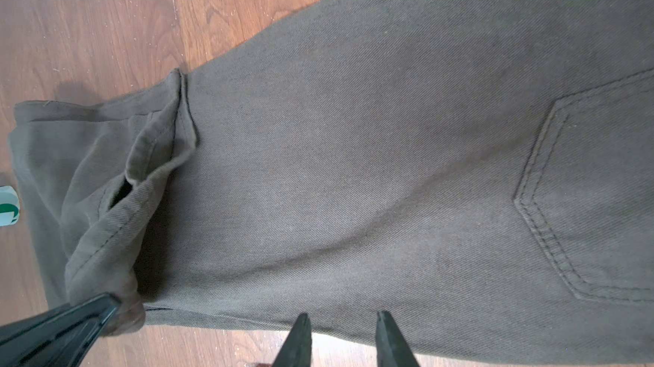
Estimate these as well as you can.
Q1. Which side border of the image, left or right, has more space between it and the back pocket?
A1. left

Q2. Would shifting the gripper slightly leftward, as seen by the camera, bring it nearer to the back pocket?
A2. no

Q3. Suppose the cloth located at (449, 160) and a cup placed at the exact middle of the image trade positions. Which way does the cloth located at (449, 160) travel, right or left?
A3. left

